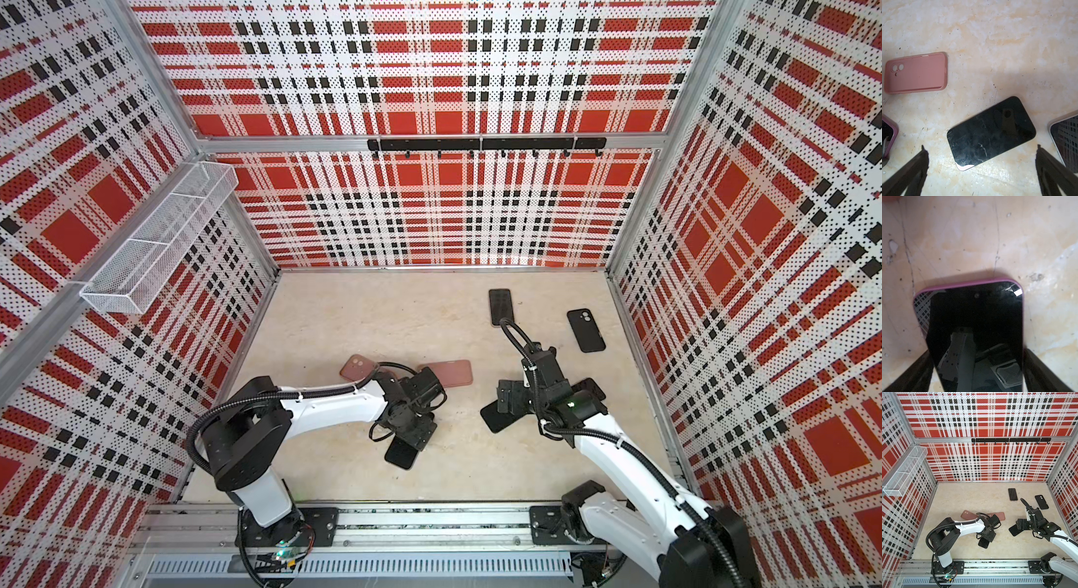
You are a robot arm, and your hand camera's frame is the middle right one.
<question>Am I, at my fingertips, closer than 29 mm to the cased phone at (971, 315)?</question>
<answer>no</answer>
